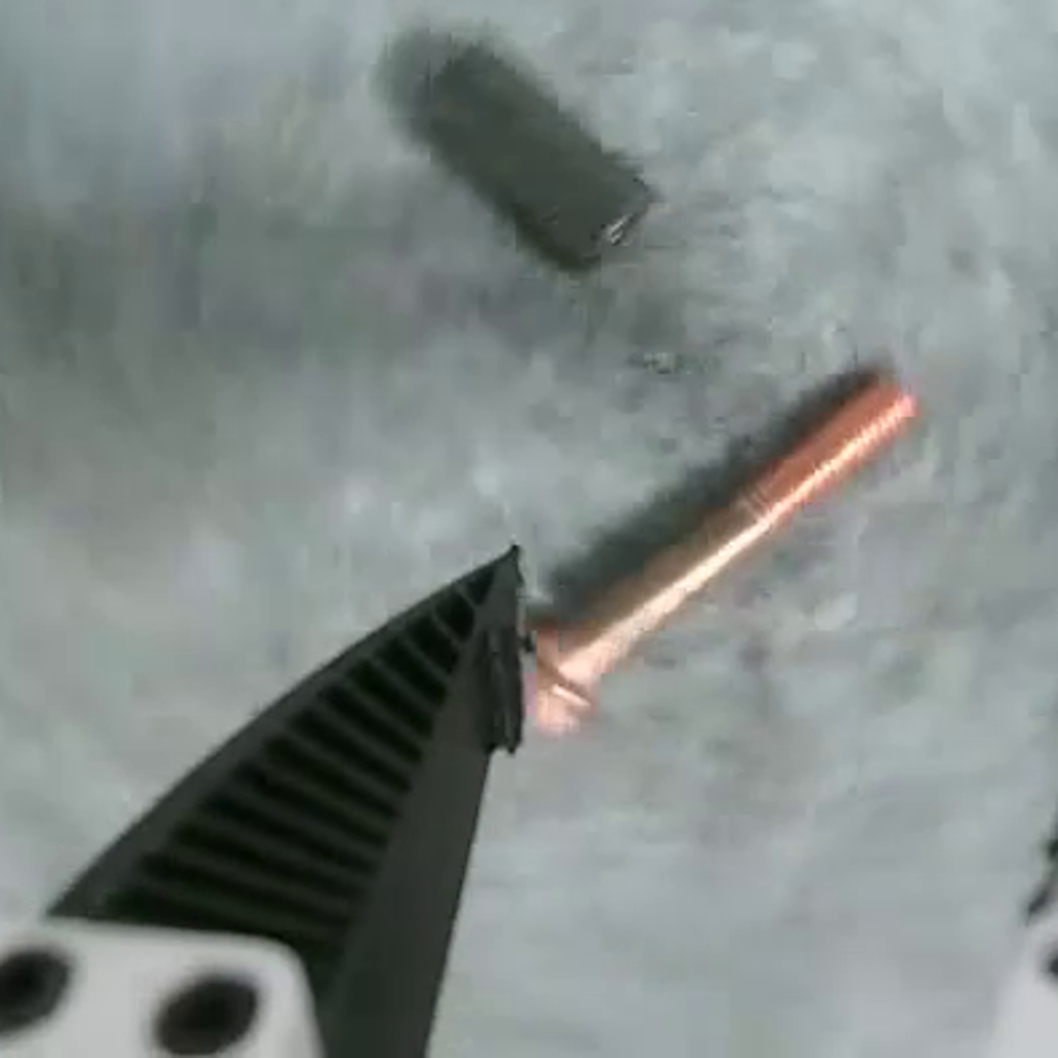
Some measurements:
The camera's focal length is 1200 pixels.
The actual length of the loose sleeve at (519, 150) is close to 5 cm.
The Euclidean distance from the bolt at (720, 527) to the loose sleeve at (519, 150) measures 6 cm.
